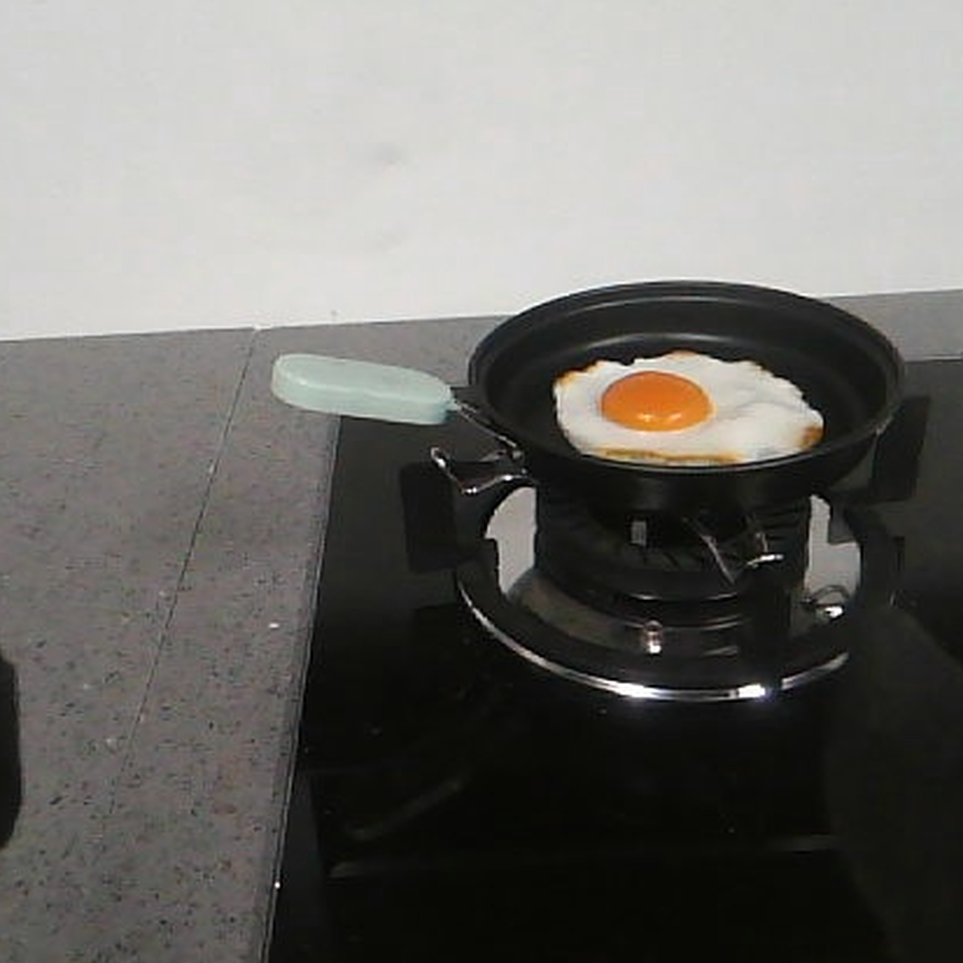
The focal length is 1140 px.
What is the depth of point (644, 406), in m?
0.44
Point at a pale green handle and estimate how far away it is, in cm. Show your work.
Position in the image: (325, 385)
Edges: (274, 377), (454, 402)
Span in the image = sqrt((454 - 274)**2 + (402 - 377)**2) = 182 px
True span ~ 6.4 cm
Distance = focal length * true span / span in the image = 1140 * 6.4 / 182 = 40.1 cm
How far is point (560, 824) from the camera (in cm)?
36.6
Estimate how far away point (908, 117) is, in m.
0.66
